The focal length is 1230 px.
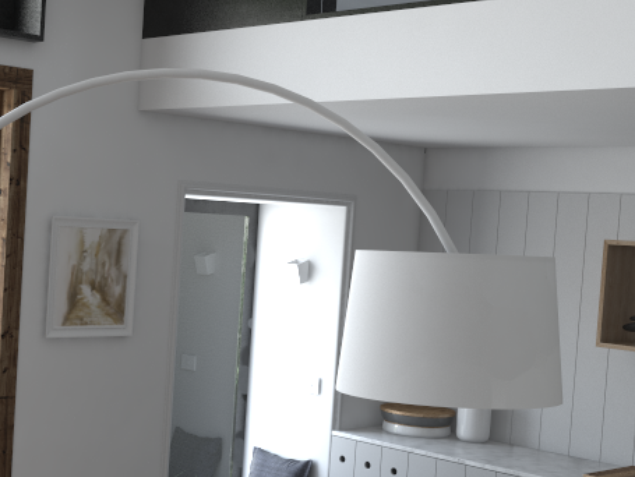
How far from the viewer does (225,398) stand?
6250 millimetres

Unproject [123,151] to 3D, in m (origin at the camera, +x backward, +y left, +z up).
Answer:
(-4.91, 0.78, 0.35)

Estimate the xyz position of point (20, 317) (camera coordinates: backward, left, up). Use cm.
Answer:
(-457, 112, -30)

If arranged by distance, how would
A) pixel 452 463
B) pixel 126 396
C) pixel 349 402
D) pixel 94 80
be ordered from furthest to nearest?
pixel 349 402 > pixel 452 463 > pixel 126 396 > pixel 94 80

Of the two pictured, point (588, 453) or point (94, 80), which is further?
point (588, 453)

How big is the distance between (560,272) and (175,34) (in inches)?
85.5

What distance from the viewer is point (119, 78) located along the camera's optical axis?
96.8 inches

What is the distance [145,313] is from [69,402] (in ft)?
1.68

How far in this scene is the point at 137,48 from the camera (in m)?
4.94

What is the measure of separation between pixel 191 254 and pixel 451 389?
3.78 meters

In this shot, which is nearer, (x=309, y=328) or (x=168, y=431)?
(x=168, y=431)

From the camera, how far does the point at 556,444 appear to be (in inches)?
229

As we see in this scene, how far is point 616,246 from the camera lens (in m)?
5.42

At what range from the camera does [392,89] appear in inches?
161

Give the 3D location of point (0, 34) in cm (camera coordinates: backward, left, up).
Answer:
(-437, 114, 74)

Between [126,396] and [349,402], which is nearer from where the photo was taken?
[126,396]

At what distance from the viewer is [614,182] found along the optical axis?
5.70 m

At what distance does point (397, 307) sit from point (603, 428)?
3.52 metres

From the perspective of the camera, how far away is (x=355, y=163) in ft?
19.6

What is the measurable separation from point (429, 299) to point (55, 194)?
2602mm

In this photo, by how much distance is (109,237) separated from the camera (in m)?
4.85

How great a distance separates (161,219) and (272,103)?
0.88 metres

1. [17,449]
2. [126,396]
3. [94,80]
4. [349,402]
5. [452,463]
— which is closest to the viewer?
[94,80]
